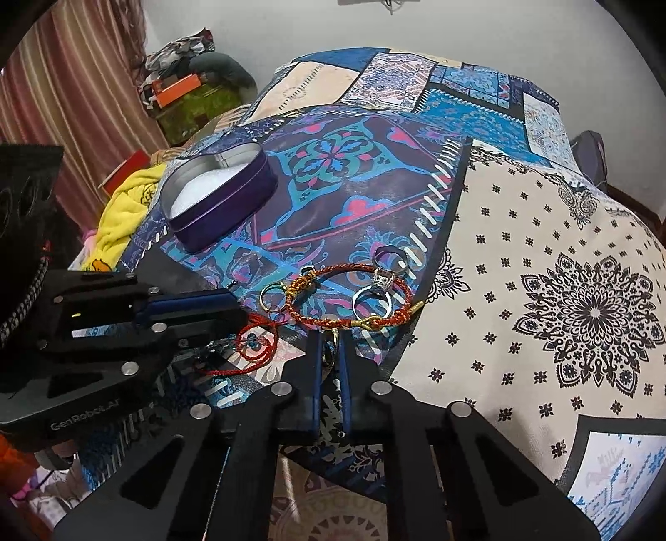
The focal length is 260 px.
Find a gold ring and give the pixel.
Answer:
(332, 352)

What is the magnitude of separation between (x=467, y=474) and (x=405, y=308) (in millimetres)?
93

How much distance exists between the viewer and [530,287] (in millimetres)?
118

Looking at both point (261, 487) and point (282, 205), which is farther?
point (282, 205)

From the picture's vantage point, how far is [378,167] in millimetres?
175

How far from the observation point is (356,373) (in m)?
0.089

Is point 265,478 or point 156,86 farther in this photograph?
point 156,86

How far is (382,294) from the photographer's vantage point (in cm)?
13.8

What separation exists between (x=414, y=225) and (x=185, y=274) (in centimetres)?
15.8

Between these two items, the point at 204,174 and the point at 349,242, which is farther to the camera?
the point at 204,174

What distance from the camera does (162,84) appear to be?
1007 mm

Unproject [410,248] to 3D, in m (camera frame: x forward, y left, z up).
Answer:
(0.152, -0.053, 0.017)

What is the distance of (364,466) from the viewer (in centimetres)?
8.6

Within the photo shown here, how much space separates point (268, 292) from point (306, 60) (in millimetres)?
687

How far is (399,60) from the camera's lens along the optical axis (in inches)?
18.66

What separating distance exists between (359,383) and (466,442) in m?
0.042

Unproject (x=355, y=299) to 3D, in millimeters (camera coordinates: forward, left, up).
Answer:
(138, -16, -13)

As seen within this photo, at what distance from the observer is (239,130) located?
0.280m
